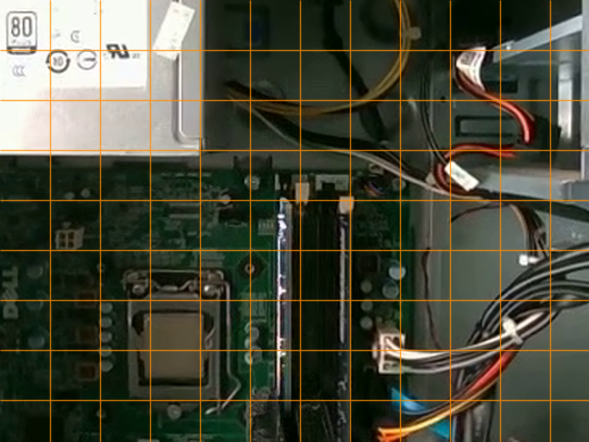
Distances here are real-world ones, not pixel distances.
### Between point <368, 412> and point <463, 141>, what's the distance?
Around 13.9 centimetres, point to point.

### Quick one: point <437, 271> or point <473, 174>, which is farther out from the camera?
That would be point <437, 271>.

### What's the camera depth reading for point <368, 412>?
Approximately 31.7 centimetres.

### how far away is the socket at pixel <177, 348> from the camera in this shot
It's roughly 32.0 centimetres from the lens.

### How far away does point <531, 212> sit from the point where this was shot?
That's 30.4 centimetres.

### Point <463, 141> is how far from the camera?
32.3 centimetres or so.

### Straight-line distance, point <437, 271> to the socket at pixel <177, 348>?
I get 14.0 centimetres.

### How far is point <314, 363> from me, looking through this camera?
Depth: 32.1 centimetres.

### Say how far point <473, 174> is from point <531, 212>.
6.2 centimetres

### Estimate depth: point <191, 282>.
It's about 32.0 centimetres away.

